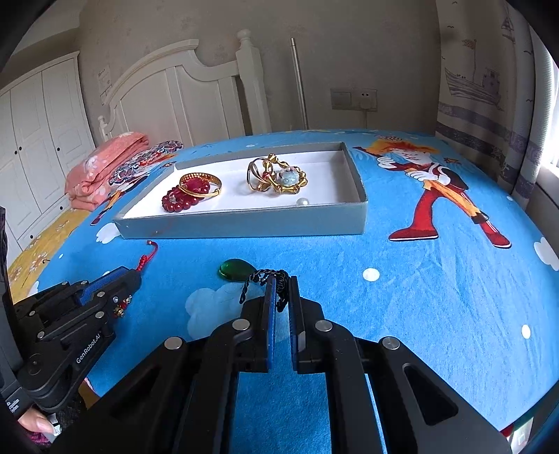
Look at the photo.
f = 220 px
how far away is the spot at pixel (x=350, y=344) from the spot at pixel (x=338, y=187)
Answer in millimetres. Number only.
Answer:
205
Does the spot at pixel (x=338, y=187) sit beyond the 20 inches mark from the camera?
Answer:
No.
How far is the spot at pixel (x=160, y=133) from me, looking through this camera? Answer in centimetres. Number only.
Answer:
102.9
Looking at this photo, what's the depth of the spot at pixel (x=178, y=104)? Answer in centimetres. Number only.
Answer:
87.4
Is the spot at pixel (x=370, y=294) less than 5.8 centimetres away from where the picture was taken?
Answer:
No.
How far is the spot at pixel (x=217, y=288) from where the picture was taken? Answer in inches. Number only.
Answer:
6.2
